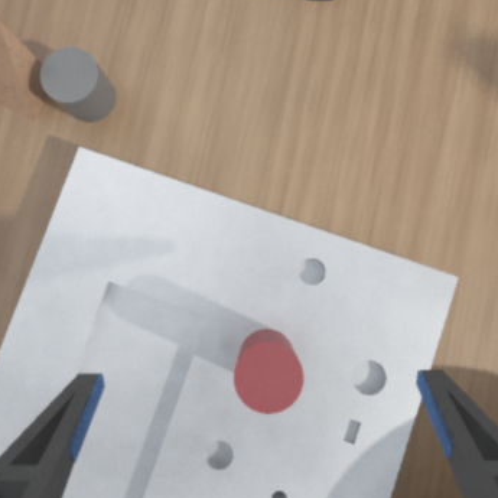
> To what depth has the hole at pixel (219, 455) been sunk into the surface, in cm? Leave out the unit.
0.6
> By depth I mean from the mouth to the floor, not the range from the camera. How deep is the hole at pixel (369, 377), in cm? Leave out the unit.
0.5
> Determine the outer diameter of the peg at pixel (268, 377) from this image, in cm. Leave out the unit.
2.1
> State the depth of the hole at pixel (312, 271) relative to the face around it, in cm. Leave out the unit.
0.7
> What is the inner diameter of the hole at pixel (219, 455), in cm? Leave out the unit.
1.0
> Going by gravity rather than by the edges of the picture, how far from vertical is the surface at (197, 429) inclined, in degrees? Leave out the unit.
90
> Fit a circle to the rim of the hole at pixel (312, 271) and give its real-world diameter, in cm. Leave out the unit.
1.0
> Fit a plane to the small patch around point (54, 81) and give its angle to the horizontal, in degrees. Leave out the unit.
0
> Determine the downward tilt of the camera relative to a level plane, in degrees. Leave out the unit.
86
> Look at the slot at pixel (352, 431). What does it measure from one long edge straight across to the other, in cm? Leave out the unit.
0.4
